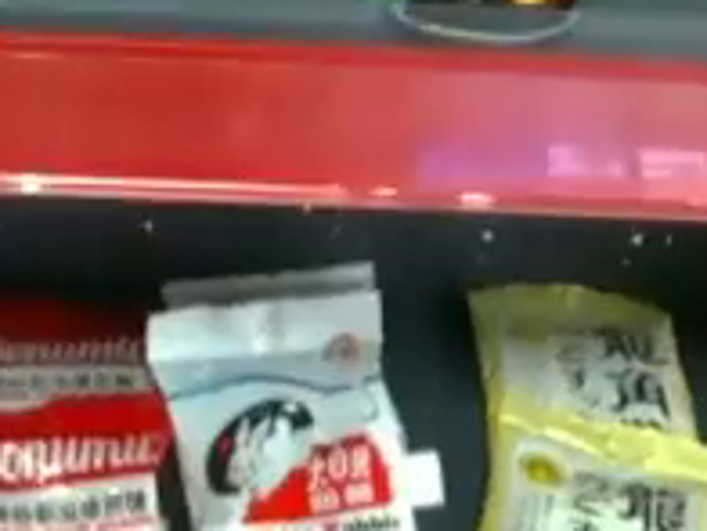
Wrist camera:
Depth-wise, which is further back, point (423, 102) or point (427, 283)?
point (427, 283)
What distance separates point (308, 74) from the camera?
about 12 inches
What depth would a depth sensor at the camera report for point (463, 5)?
about 12 inches
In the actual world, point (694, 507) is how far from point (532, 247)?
about 8 inches
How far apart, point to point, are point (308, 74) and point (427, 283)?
about 20 inches
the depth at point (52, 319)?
about 29 inches
